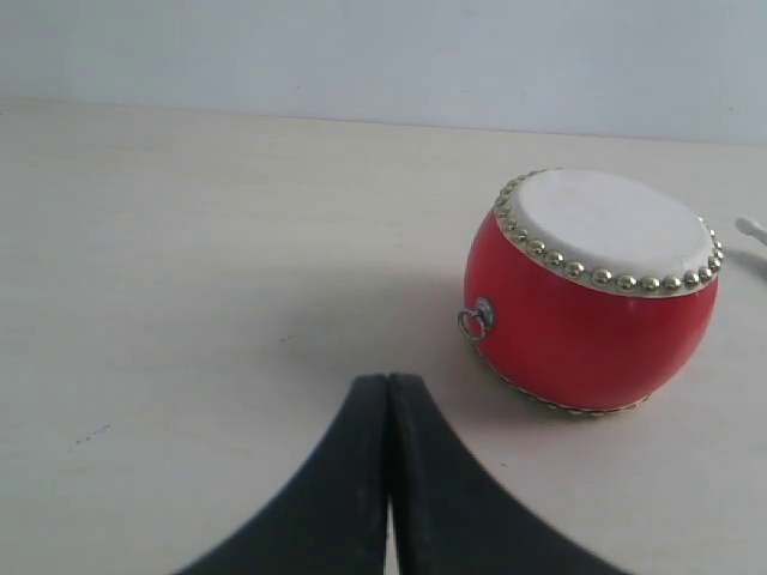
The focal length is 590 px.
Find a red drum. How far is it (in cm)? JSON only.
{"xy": [590, 284], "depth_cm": 28.7}
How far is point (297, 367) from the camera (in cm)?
35.5
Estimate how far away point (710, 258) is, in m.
0.304
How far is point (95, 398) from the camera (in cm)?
32.4
